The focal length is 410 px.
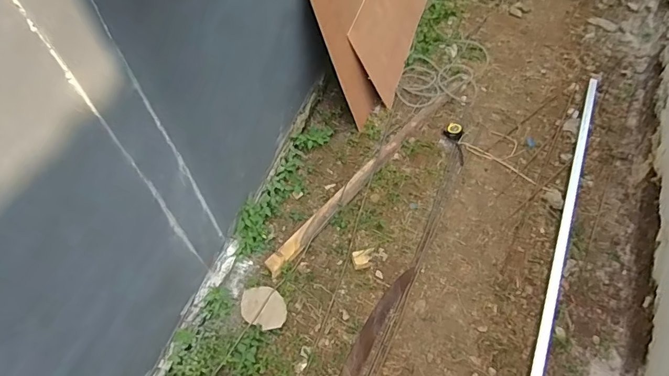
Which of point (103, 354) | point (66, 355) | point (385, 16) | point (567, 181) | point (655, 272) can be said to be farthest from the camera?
point (385, 16)

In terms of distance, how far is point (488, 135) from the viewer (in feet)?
5.867

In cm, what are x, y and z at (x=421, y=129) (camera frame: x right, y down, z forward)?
(37.7, -25.4, 180.0)

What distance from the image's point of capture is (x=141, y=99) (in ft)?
2.597

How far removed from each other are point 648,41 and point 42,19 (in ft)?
8.166

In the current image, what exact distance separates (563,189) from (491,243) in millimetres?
376

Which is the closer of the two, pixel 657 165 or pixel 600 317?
pixel 600 317

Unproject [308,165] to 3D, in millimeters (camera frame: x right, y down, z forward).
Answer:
(-107, -90, 1679)

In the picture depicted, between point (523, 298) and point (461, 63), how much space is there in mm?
1167

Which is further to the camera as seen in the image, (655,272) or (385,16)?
(385,16)

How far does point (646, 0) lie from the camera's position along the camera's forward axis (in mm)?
2243

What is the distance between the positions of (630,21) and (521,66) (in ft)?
2.359

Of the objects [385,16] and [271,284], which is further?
[385,16]

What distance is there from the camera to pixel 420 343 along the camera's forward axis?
4.354 feet

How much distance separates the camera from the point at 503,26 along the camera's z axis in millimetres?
2150

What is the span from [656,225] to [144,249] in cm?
156.2

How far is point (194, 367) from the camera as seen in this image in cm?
124.3

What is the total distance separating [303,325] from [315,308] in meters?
0.069

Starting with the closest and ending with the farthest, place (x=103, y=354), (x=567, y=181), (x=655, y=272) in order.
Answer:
1. (x=103, y=354)
2. (x=655, y=272)
3. (x=567, y=181)

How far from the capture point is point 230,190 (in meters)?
1.327

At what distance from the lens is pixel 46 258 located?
673 millimetres

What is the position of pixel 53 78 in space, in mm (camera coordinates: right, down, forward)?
(-399, -155, 588)

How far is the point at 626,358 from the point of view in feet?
4.087
